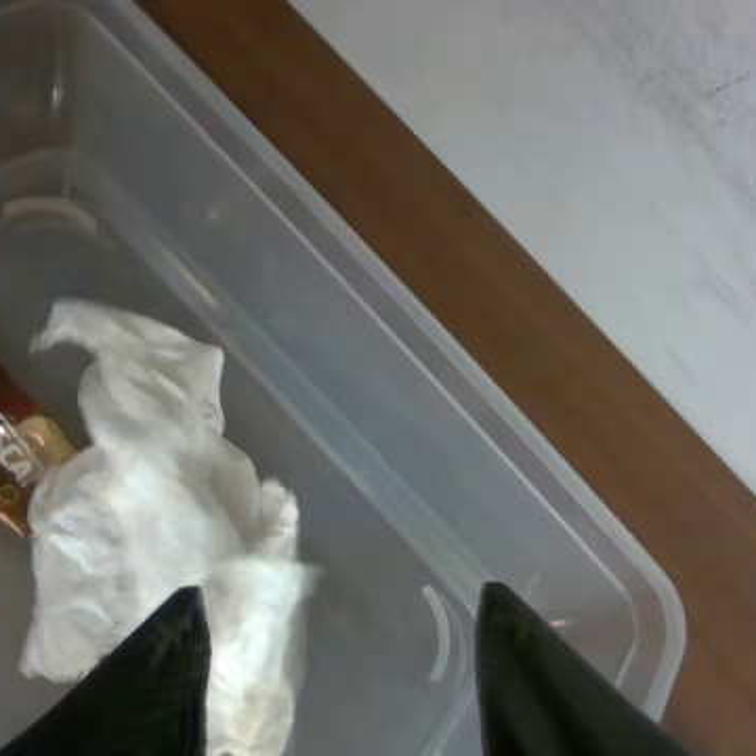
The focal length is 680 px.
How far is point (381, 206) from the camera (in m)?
0.399
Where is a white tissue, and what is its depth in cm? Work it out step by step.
Position in the image: (158, 517)
Opposite edges: (30, 523), (297, 532)
Apparent size = sqrt((297 - 30)**2 + (532 - 523)**2) = 267 px
True size ~ 9.0 cm
Distance = focal length * true size / apparent size = 680 * 9.0 / 267 = 22.9 cm
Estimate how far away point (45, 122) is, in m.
0.299
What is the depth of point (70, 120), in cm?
30.5
